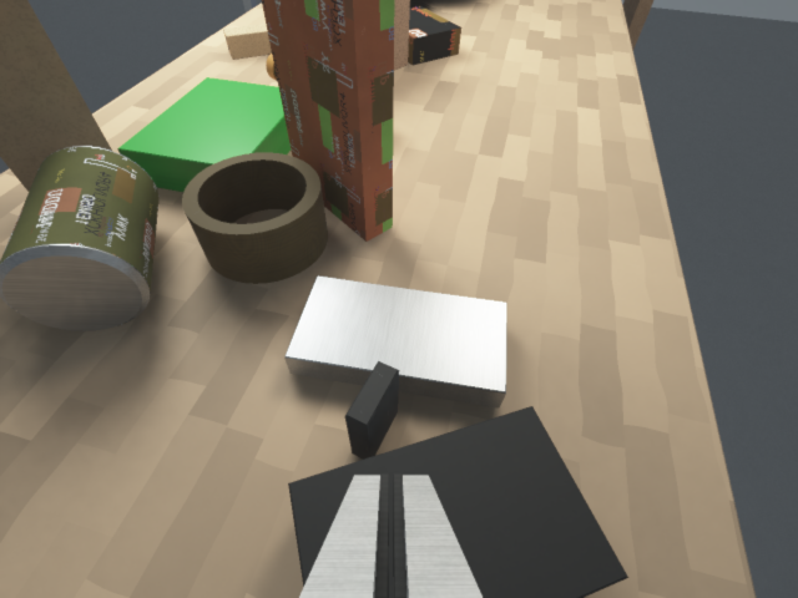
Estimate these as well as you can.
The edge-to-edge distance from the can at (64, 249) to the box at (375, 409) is 16.0 centimetres.
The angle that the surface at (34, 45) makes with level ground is 90 degrees.
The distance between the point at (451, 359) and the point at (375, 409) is 6.9 centimetres.
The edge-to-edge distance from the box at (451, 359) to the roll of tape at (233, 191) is 2.8 centimetres.
